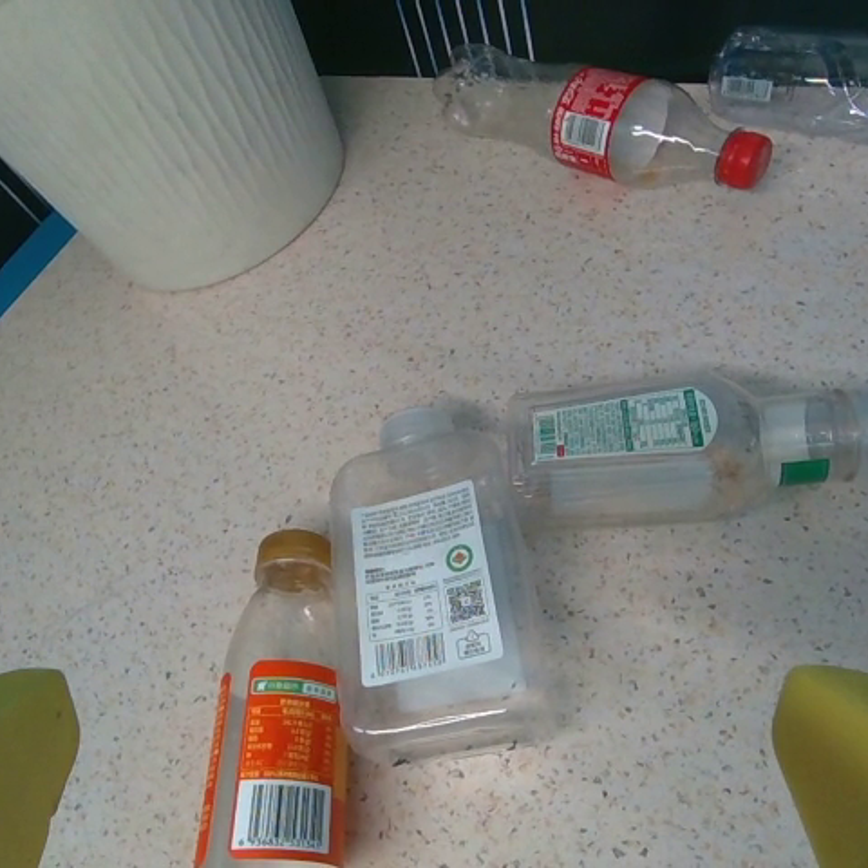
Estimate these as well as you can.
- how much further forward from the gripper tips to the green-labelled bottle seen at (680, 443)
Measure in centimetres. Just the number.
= 19.5
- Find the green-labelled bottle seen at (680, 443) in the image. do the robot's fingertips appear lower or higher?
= lower
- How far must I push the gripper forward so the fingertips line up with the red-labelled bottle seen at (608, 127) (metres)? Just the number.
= 0.398
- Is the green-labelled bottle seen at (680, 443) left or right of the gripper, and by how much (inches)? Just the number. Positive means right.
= 4.3
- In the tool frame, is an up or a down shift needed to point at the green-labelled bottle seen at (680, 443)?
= down
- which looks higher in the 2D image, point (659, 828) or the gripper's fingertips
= the gripper's fingertips
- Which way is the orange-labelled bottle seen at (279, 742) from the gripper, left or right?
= left
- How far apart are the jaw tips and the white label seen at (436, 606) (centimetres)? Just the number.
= 20.8
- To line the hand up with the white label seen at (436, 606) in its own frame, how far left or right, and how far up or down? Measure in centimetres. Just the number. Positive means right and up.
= [0.8, -12.2]
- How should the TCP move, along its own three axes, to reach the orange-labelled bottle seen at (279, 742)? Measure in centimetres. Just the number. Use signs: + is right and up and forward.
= [-5.4, -15.8, 12.9]
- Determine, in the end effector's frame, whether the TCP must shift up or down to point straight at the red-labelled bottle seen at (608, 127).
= up
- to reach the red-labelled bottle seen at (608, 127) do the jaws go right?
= yes
